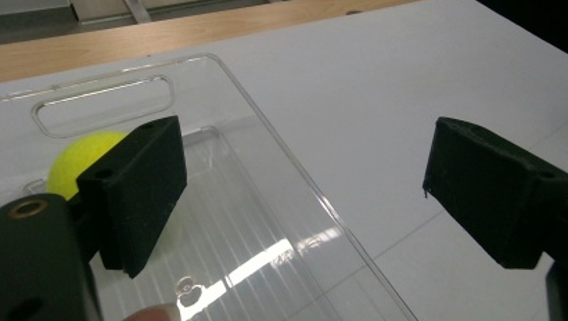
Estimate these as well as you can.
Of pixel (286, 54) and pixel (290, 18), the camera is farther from pixel (290, 18).
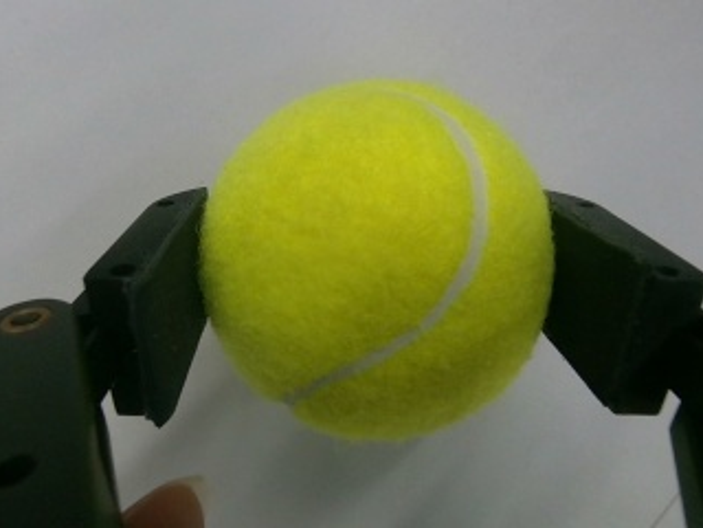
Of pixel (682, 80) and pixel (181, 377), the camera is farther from pixel (682, 80).
